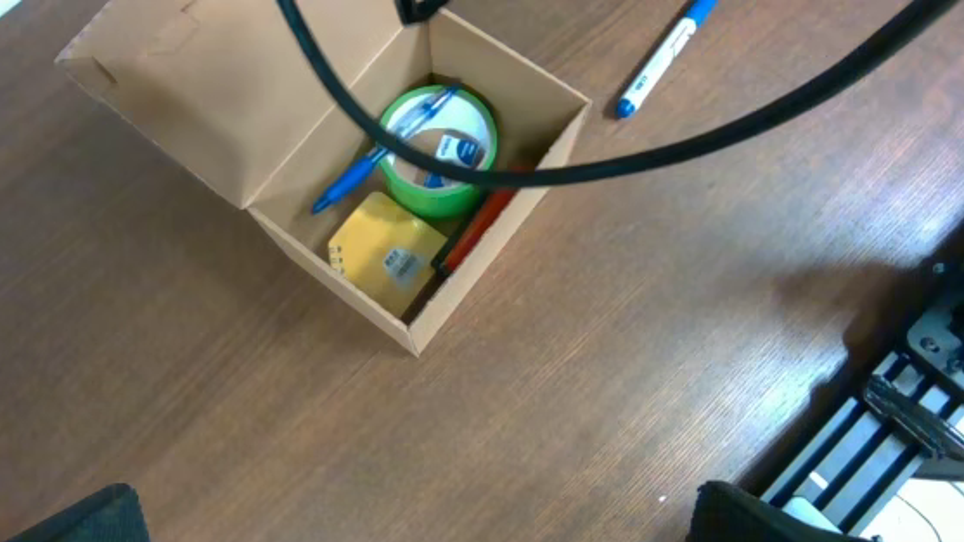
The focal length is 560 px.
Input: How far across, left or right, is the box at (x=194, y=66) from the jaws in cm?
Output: 15.6 centimeters left.
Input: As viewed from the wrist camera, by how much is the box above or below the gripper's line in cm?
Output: 5.5 centimeters up.
